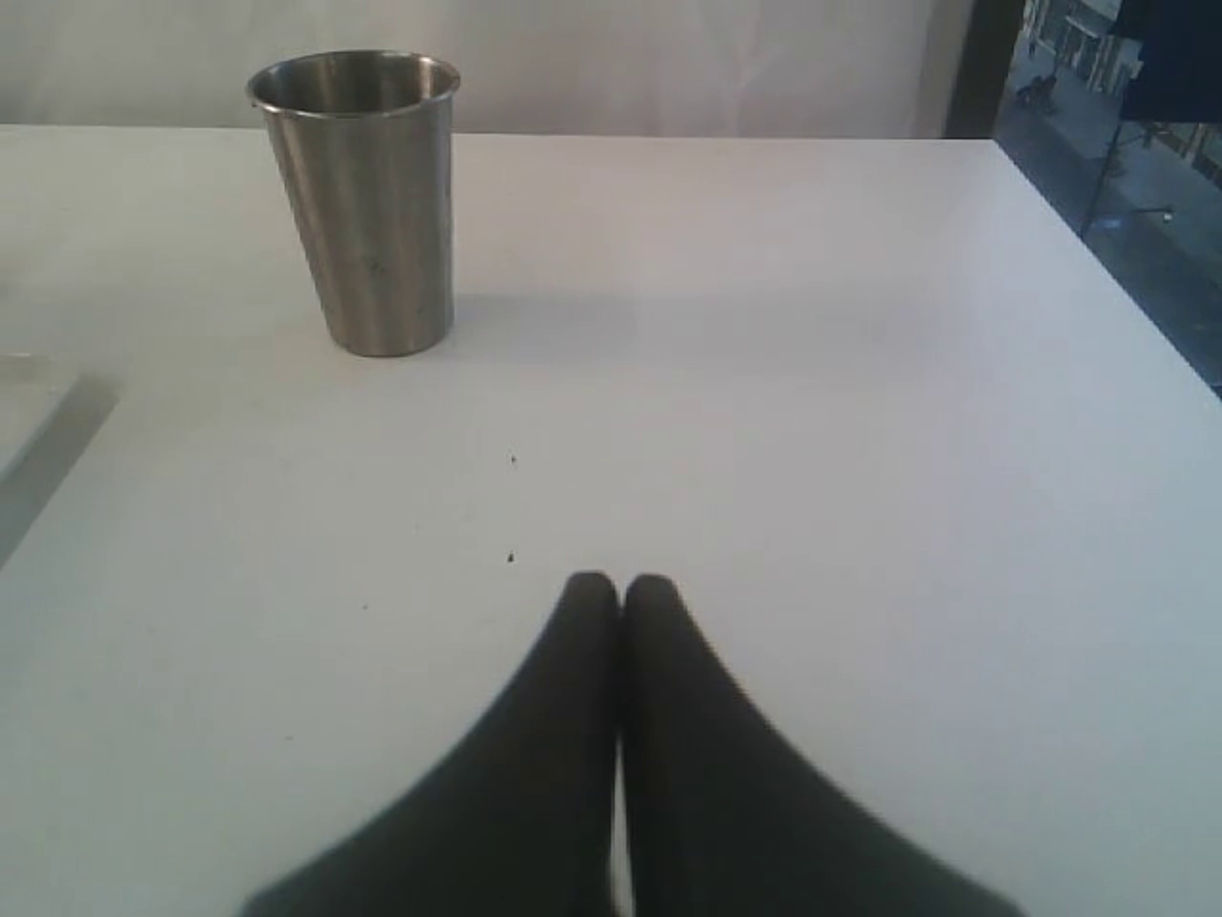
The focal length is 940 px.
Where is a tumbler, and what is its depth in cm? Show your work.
Position in the image: (365, 199)
Edge pixels: (353, 50), (353, 352)
Span in pixels = 352 - 50 = 302 px
Real span: about 14.0 cm
Depth = focal length * real span / span in pixels = 940 * 14.0 / 302 = 43.6 cm
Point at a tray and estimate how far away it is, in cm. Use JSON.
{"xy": [31, 442], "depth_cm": 38.9}
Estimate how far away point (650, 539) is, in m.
0.354
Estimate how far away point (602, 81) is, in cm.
75.4
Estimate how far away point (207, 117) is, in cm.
77.4
